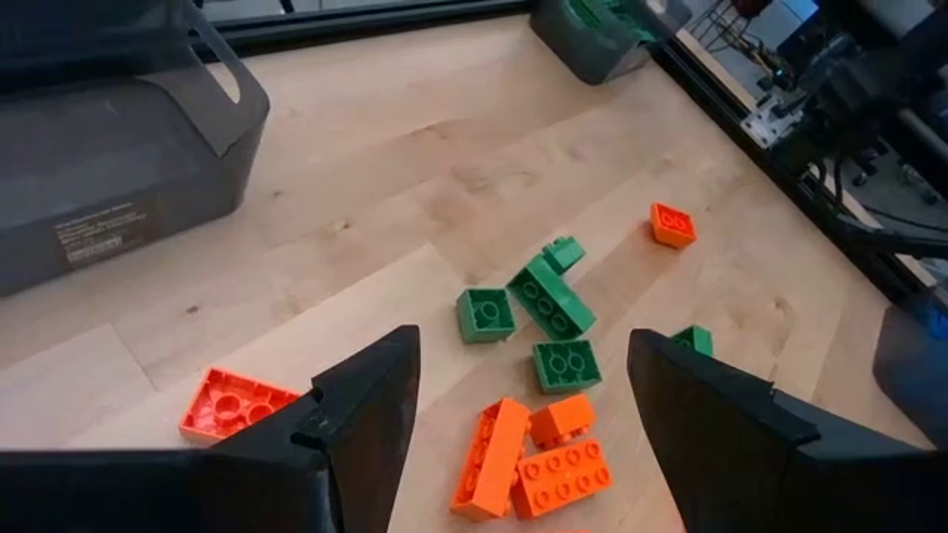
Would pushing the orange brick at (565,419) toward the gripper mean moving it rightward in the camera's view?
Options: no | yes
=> no
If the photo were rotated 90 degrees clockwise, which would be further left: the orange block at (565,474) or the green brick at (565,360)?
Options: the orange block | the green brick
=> the orange block
